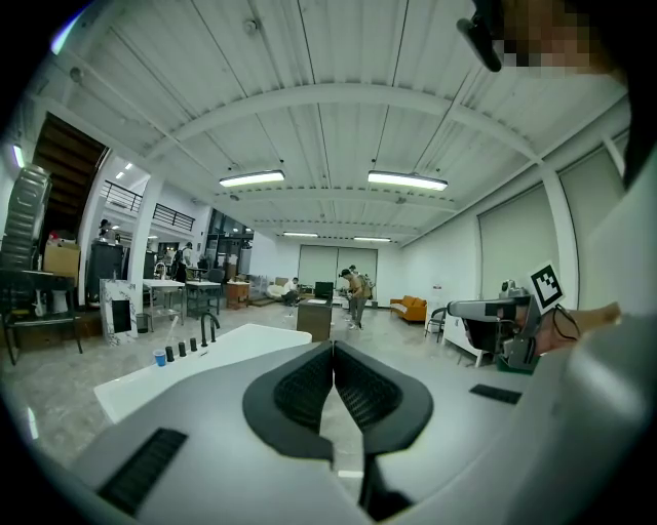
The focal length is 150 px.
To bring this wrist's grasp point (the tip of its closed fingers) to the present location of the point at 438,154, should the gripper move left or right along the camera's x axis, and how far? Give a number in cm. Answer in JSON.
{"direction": "right", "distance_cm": 145.9}

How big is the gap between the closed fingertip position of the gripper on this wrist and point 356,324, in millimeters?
3813

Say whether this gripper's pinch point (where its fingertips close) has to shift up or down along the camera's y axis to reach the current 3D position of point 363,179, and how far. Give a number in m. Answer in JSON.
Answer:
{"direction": "up", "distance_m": 1.552}

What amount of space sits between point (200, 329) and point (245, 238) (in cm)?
373.4

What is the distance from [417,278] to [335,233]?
3126 millimetres

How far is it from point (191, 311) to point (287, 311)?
2579 mm

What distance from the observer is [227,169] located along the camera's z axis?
2.247 meters

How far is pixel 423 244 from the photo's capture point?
450.3cm

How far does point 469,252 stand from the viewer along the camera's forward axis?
99.45 inches

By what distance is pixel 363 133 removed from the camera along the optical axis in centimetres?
155.4

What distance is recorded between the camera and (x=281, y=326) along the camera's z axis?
316.8 centimetres

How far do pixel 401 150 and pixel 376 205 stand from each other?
1.739 metres

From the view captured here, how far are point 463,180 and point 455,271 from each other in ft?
6.318

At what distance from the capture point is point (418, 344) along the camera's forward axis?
2.574 m

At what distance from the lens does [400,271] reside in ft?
17.083

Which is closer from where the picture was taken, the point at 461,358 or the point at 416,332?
the point at 461,358

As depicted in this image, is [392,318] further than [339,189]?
Yes

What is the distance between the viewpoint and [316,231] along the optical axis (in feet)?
16.469

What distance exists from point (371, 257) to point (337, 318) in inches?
91.47

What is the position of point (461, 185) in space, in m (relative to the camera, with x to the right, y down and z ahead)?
(2.292, -1.407, 2.095)

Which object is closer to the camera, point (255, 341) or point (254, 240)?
point (255, 341)

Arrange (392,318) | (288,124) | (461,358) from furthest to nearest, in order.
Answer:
(392,318)
(461,358)
(288,124)

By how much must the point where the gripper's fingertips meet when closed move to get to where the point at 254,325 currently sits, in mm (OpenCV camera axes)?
(-864, 624, 1437)

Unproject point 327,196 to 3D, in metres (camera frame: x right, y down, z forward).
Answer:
(-0.073, -1.347, 2.917)

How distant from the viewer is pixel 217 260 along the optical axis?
16.984 feet

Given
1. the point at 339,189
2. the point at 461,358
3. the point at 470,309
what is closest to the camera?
the point at 470,309

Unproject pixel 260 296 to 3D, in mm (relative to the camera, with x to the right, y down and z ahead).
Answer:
(-2646, 1208, 5397)
